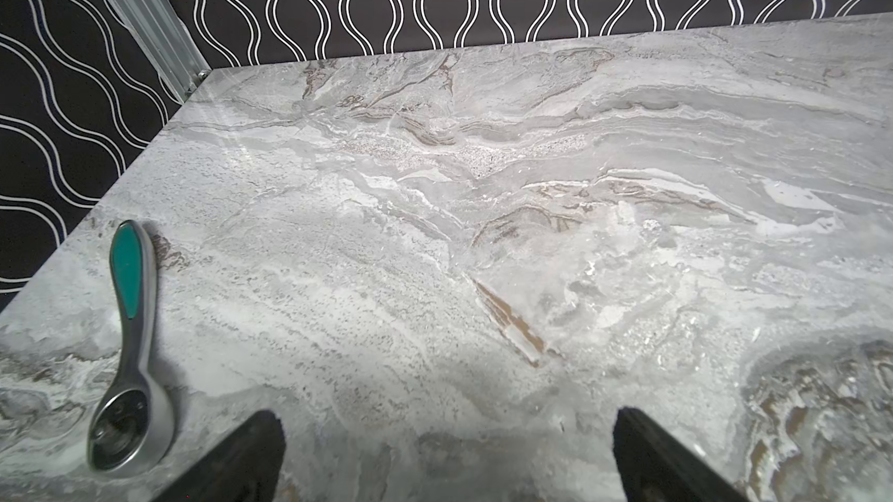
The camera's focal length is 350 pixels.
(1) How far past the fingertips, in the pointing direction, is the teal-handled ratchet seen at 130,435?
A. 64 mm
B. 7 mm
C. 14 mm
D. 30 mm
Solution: D
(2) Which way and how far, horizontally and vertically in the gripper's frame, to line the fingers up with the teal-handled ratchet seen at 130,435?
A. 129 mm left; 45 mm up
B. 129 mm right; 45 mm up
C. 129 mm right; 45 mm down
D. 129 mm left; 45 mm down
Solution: D
